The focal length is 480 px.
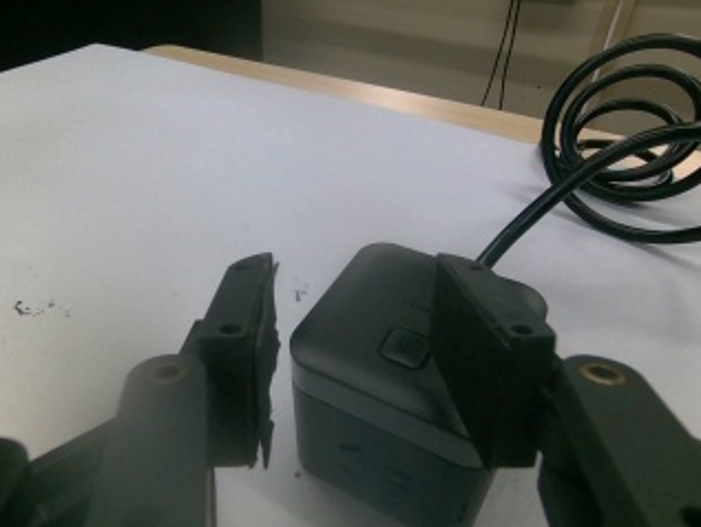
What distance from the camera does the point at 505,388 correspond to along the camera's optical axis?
75 mm

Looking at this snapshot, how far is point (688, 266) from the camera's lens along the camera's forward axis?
0.814ft

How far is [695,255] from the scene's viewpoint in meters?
0.256

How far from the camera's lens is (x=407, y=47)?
1.423m

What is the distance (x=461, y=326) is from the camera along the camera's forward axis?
3.50 inches

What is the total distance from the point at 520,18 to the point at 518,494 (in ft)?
4.443

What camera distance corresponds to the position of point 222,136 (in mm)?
356

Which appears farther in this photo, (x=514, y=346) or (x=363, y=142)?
(x=363, y=142)

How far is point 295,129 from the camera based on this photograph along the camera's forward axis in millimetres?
367

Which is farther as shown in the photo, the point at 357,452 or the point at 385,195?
the point at 385,195

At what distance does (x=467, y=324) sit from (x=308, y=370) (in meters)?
0.051

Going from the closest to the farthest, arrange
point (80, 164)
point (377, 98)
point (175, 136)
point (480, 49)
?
point (80, 164)
point (175, 136)
point (377, 98)
point (480, 49)

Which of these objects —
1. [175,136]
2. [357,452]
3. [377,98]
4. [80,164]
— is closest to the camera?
[357,452]

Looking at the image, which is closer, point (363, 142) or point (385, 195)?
point (385, 195)

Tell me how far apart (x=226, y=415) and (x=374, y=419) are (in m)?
0.052

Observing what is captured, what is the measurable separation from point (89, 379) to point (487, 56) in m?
1.388

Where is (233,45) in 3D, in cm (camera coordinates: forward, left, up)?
(126.2, 31.5, 58.4)

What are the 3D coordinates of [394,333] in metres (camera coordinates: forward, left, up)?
(0.128, -0.011, -0.018)

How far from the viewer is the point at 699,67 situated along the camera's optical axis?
1.138 meters

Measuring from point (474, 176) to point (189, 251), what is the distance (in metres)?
0.184

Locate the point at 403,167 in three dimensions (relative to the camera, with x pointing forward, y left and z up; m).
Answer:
(0.322, -0.034, 0.064)

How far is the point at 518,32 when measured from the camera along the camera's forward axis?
127.3 cm

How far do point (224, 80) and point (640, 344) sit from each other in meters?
0.401
